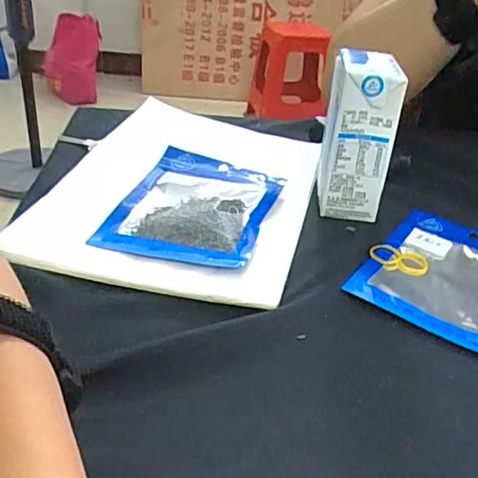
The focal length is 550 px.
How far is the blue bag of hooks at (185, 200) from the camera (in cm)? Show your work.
Edge pixels: (105, 219), (249, 261)
Physical size ~ 10.3 cm
Size in the image = sqrt((249 - 105)**2 + (261 - 219)**2) = 150 px
Depth = focal length * physical size / size in the image = 550 * 10.3 / 150 = 37.8 cm
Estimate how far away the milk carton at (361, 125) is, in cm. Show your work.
Edge pixels: (375, 52), (347, 220)
Physical size ~ 12.0 cm
Size in the image = sqrt((375 - 347)**2 + (220 - 52)**2) = 170 px
Depth = focal length * physical size / size in the image = 550 * 12.0 / 170 = 38.8 cm
